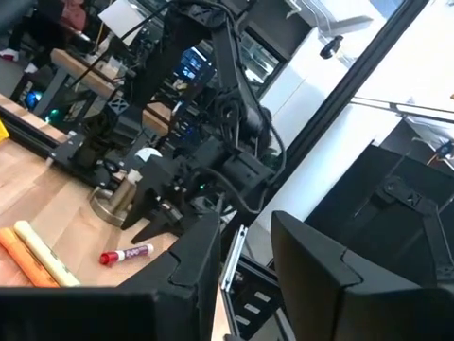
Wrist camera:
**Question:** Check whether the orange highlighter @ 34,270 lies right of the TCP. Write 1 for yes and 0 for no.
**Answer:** 0

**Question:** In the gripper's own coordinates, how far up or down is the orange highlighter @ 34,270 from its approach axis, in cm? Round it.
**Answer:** down 17

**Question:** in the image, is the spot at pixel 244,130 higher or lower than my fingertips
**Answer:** higher

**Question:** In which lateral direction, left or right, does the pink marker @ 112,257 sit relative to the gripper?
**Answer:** left

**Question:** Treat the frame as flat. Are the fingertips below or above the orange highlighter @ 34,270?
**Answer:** above

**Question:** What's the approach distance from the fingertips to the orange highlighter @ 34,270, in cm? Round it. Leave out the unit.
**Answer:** 20

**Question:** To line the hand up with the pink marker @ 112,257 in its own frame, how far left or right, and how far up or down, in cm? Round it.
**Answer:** left 18 and down 23

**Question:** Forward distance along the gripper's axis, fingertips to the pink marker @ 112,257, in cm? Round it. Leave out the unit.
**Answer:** 30

